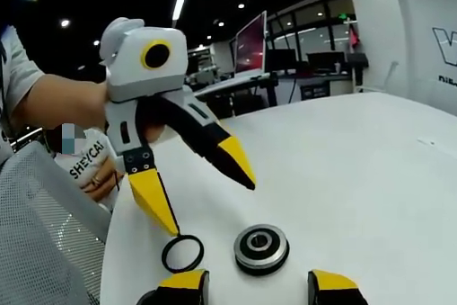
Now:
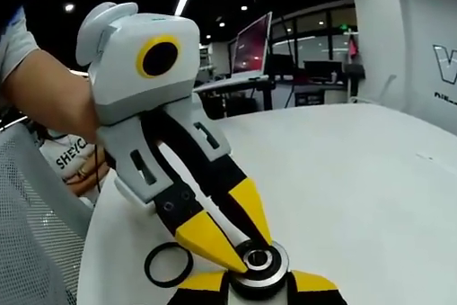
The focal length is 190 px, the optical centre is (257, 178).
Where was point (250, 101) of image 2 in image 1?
[256, 97]
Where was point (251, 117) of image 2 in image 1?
[257, 114]
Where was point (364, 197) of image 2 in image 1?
[364, 184]
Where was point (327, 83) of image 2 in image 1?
[331, 74]
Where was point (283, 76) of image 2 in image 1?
[287, 70]
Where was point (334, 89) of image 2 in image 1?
[339, 80]
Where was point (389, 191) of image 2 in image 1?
[388, 176]
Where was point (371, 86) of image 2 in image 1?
[375, 74]
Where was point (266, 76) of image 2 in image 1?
[267, 73]
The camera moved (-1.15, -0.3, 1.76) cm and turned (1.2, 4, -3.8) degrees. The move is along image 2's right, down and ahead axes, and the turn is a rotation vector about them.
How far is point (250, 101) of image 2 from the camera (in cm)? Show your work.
Match in image 1: (256, 97)
Lens distortion: too large to triangulate
Depth ≈ 221.2 cm
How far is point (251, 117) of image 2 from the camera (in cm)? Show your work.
Match in image 1: (257, 114)
Lens distortion: small
Without the rotation = (257, 114) rotated by (-1.2, -4, 3.8) degrees = (248, 118)
Disparity in x = 248 − 251 = -3 px, too small to triangulate
Depth ≈ 53.8 cm
